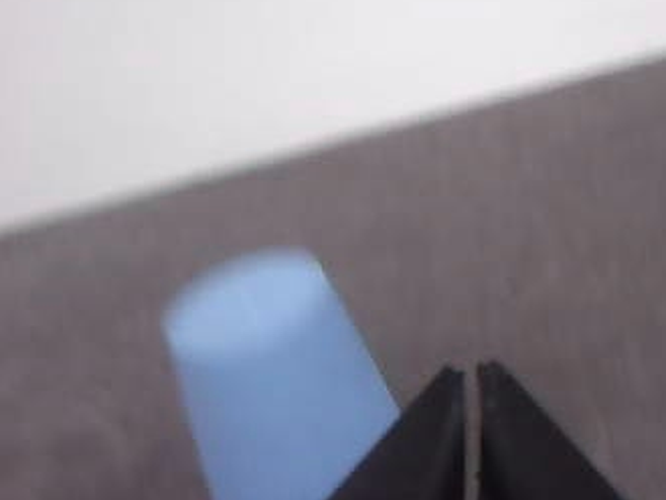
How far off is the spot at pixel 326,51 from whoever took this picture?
72.3 centimeters.
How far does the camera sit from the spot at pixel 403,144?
70.6 centimeters.
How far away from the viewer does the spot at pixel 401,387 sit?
43.8 centimeters.
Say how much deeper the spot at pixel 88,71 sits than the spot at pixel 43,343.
14.7 centimeters.
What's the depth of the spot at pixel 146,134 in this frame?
77.2 centimeters.
